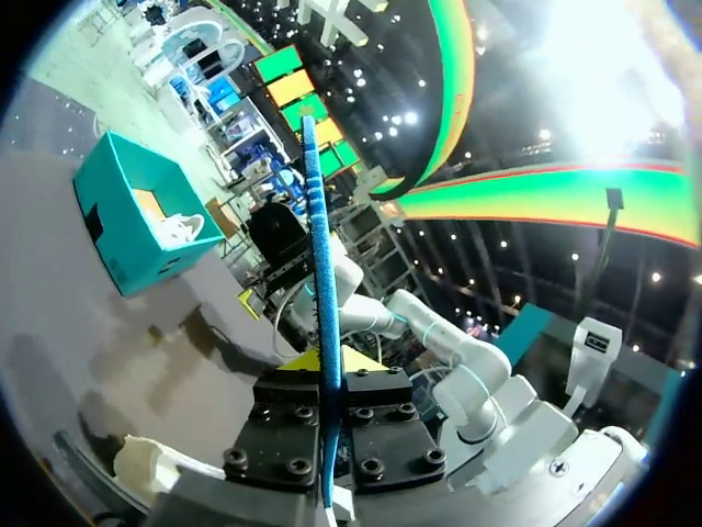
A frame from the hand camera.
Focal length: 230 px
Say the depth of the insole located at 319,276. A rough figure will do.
9 cm.
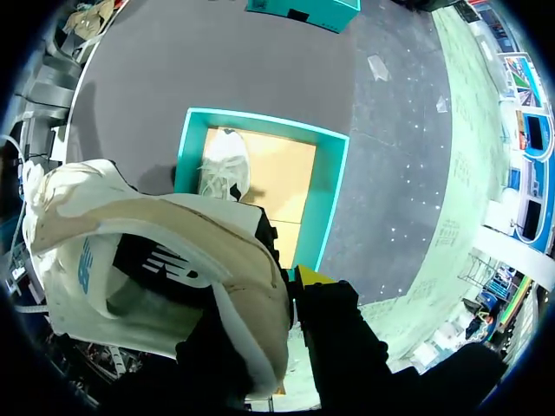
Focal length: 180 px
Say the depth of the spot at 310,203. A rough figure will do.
44 cm.
